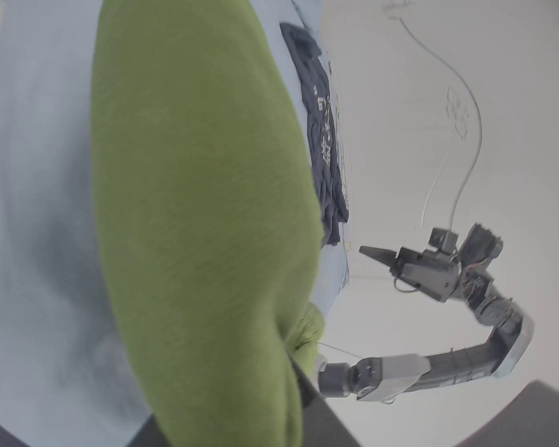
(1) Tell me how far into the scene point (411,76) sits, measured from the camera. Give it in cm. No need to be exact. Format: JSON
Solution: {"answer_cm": 77}
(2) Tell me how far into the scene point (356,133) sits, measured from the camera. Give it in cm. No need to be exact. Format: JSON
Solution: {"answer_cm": 90}
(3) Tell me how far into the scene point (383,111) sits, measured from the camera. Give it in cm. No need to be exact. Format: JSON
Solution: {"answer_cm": 84}
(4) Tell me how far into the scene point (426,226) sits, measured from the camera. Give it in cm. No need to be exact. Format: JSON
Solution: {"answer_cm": 81}
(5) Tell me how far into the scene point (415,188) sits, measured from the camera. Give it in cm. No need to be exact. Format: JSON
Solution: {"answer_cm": 82}
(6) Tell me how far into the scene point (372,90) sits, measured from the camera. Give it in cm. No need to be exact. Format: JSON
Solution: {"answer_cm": 85}
